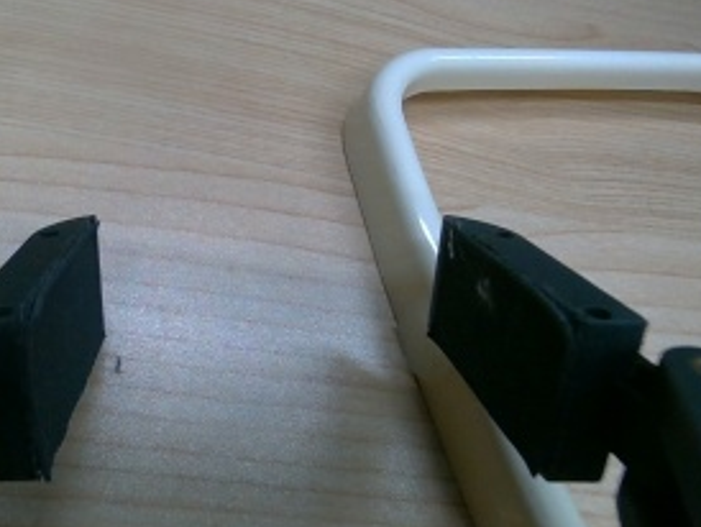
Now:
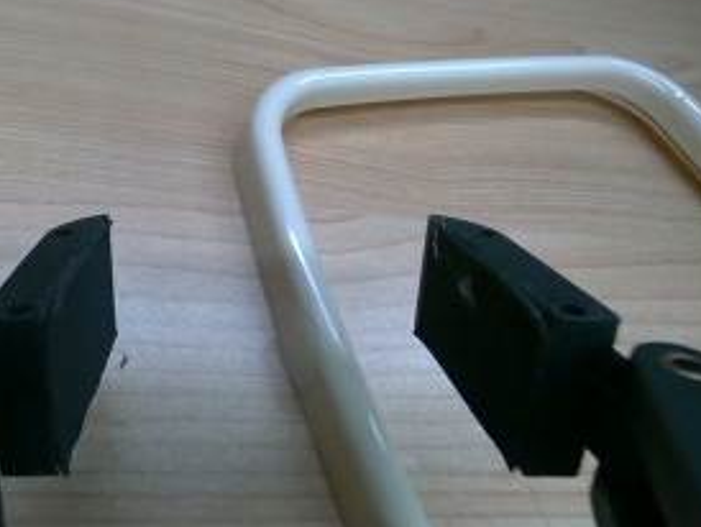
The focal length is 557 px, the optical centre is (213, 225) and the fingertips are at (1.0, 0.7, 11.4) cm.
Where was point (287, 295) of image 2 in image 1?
[411, 281]
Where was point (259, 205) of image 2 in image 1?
[380, 185]
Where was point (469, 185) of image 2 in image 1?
[593, 184]
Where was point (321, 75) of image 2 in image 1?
[440, 55]
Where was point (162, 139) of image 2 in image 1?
[267, 112]
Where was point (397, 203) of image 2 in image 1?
[516, 196]
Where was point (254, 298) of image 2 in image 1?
[368, 282]
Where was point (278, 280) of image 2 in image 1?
[400, 265]
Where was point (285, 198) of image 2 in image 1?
[410, 177]
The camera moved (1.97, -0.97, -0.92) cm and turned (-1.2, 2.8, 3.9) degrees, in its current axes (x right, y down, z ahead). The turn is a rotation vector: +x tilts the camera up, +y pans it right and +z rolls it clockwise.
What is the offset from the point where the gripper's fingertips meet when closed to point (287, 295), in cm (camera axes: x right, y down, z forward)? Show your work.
Match in image 1: (411, 281)
Lens distortion: small
With the camera's turn undone = (411, 281) rotated by (1.2, -2.8, -3.9) degrees = (383, 256)
Shift in x = 383 − 287 = 96 px
Pixels from centre = 383 − 213 = 170 px
Depth = (focal length × move right − pixels from centre × move ahead) / shift = (557 × 1.97 − 170 × (-0.92)) / 96 = (1097.29 − (-156.4)) / 96 = 1253.69 / 96 = 13.1 cm
Right of the camera = (x − centre x) × depth / focal length = (287 − 213) × 13.1 / 557 = 1.7 cm
Down from the camera = (y − centre y) × depth / focal length = (295 − 225) × 13.1 / 557 = 1.6 cm
Offset = (right, down, depth) − fingertips = (1.7, 1.6, 13.1) − (1.0, 0.7, 11.4) = (0.7, 0.9, 1.7) cm
Is that point where the fingertips would close? maybe
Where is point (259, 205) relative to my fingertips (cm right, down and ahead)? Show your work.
Match in image 1: (380, 185)
Lens distortion: small
With the camera's turn undone = (380, 185) rotated by (1.2, -2.8, -3.9) degrees = (348, 164)
Shift in x = 348 − 259 = 89 px
Pixels from centre = 348 − 213 = 135 px
Depth = (focal length × move right − pixels from centre × move ahead) / shift = (557 × 1.97 − 135 × (-0.92)) / 89 = (1097.29 − (-124.2)) / 89 = 1221.49 / 89 = 13.7 cm
Right of the camera = (x − centre x) × depth / focal length = (259 − 213) × 13.7 / 557 = 1.1 cm
Down from the camera = (y − centre y) × depth / focal length = (205 − 225) × 13.7 / 557 = -0.5 cm
Offset = (right, down, depth) − fingertips = (1.1, -0.5, 13.7) − (1.0, 0.7, 11.4) = (0.1, -1.2, 2.3) cm
Is that point where the fingertips would close? no
